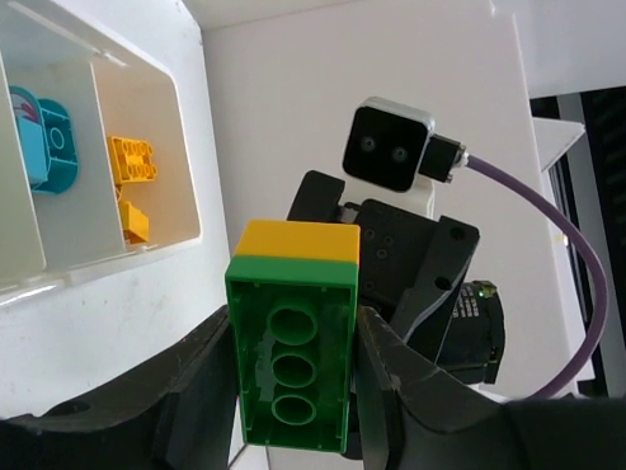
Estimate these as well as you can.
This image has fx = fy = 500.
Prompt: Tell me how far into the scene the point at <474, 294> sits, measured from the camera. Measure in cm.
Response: 30.5

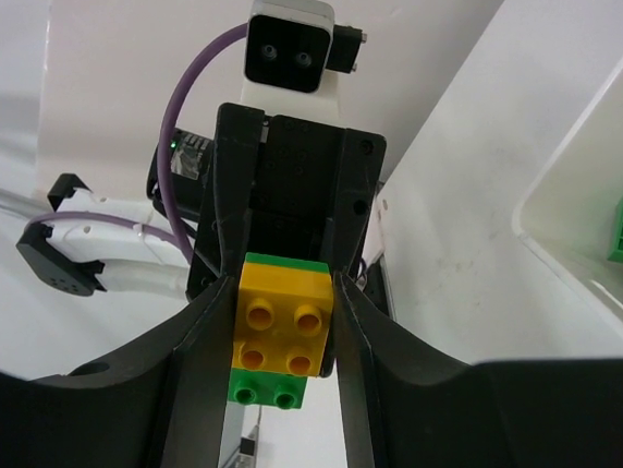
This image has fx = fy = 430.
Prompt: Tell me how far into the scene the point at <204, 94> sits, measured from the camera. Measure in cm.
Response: 67.0

